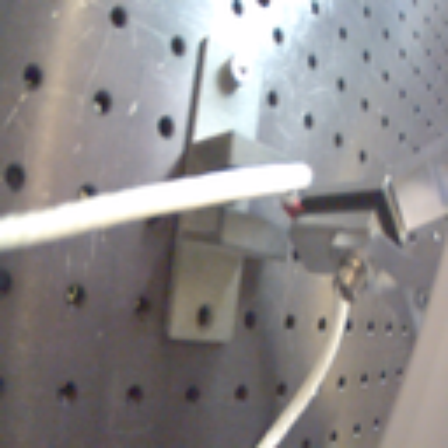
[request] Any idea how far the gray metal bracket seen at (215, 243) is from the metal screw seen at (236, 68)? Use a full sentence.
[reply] The vector from the gray metal bracket seen at (215, 243) to the metal screw seen at (236, 68) has a length of 5.6 cm.
